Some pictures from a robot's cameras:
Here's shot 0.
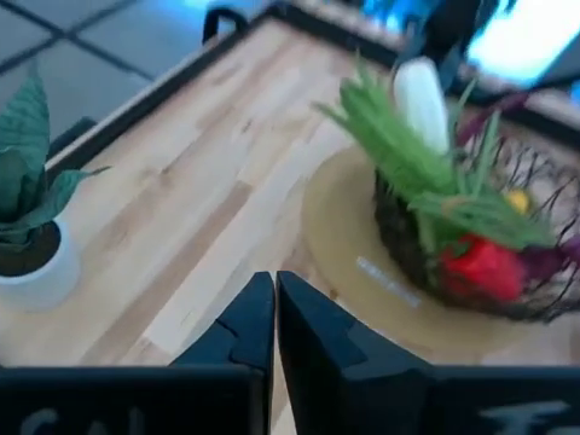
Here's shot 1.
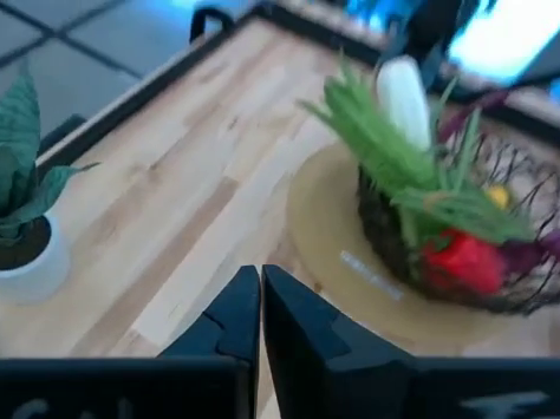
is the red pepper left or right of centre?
right

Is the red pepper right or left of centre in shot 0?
right

